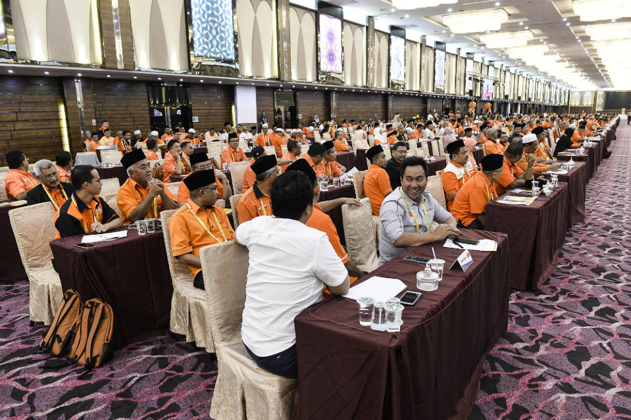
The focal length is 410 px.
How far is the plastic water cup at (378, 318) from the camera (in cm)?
159.7
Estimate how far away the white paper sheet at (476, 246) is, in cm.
255.9
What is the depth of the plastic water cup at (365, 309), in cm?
160.4
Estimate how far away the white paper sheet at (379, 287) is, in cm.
193.0
